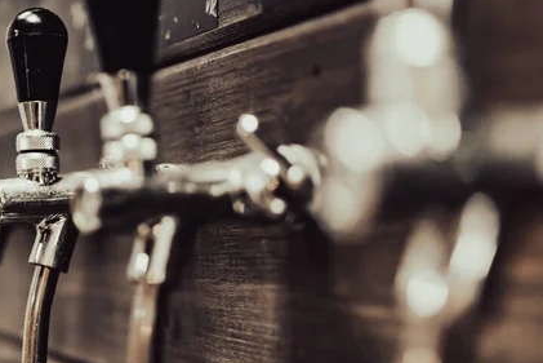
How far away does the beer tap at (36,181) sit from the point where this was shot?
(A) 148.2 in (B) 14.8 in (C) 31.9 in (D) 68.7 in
(C)

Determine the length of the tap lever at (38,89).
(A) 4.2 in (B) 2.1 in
(A)

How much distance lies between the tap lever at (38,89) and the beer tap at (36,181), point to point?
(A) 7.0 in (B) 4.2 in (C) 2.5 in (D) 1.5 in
(C)

